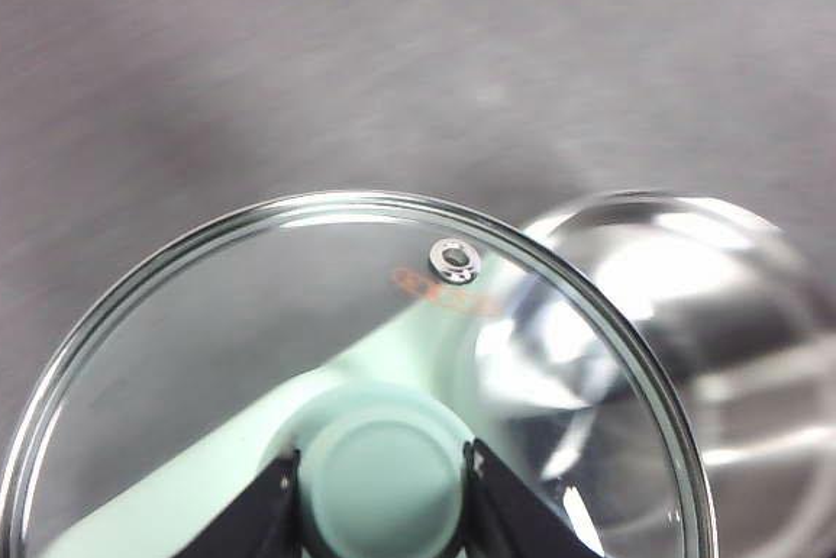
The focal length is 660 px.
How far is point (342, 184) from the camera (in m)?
0.41
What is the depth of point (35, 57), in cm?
42.0
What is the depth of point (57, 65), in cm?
42.0
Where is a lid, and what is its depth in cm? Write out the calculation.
Pixel: (316, 357)
Edges: (21, 424), (683, 419)
Apparent span = √((683 − 21)² + (424 − 419)²) = 662 px
Physical span ≈ 14.9 cm
Distance = focal length × physical span ÷ apparent span = 660 × 14.9 ÷ 662 = 14.9 cm
